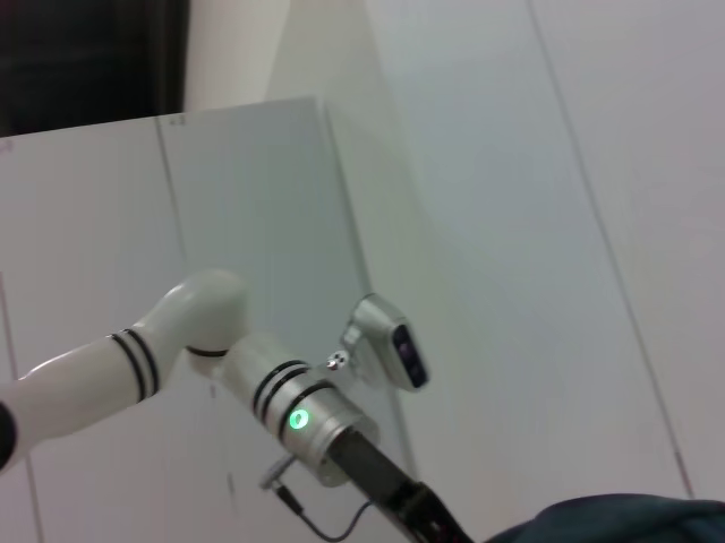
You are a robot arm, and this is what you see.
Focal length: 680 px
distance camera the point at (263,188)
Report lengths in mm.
1639 mm
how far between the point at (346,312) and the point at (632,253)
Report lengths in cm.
96.4 cm
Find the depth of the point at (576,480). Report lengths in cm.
85.2 cm
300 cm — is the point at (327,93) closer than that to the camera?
yep
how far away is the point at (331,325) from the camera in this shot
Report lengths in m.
1.570 m
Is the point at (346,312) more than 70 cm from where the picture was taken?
yep
